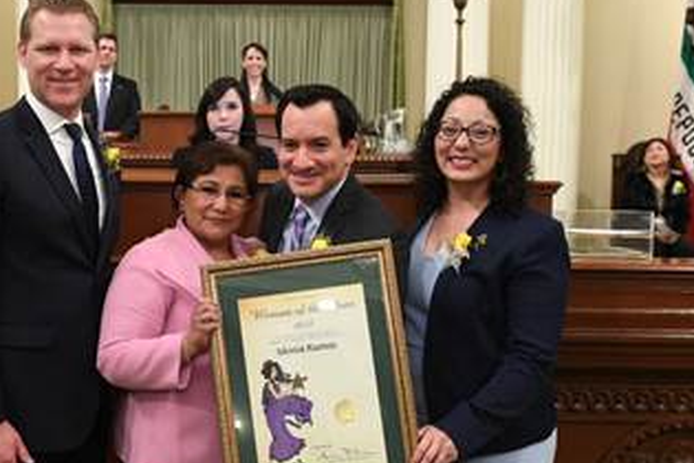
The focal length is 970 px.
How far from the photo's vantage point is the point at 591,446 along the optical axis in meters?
3.11

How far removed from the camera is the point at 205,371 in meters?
2.14

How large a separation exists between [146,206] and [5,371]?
0.88 meters

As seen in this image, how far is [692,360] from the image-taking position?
3.03 meters

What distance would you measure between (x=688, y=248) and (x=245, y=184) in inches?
220

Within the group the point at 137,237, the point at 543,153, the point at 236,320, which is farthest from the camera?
the point at 543,153

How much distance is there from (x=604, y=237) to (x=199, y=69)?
8.02 meters

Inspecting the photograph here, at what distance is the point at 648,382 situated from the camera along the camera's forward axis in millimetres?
3098

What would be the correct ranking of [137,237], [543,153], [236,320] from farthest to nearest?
[543,153] → [137,237] → [236,320]

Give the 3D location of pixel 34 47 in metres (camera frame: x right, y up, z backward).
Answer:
(-0.72, 0.42, -2.17)

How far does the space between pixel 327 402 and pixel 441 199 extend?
603 millimetres

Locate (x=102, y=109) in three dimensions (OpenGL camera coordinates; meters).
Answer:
(-1.88, 0.95, -7.32)

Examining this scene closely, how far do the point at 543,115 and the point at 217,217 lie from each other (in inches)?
320

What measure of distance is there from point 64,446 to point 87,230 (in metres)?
0.52

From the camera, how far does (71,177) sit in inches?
89.5

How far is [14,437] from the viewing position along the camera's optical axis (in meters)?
2.14

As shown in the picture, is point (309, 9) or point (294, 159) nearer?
point (294, 159)

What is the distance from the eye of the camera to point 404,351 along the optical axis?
2090mm

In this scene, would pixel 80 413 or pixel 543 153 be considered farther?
pixel 543 153

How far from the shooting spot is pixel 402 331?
2087 millimetres

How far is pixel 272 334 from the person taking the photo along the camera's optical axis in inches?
81.0

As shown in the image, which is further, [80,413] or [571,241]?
[571,241]

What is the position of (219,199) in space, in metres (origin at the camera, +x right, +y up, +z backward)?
(-0.29, 0.07, -2.16)
